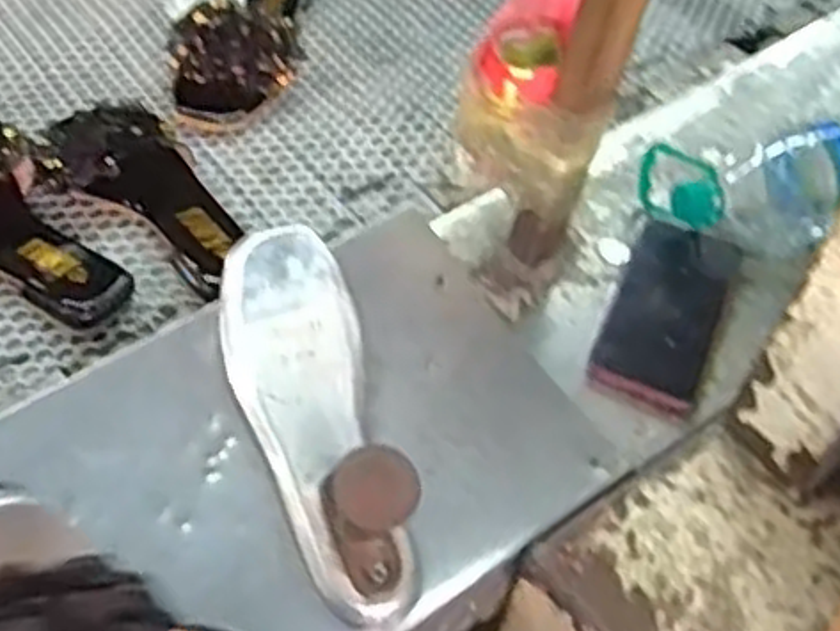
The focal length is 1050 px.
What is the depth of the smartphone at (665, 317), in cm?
76.7
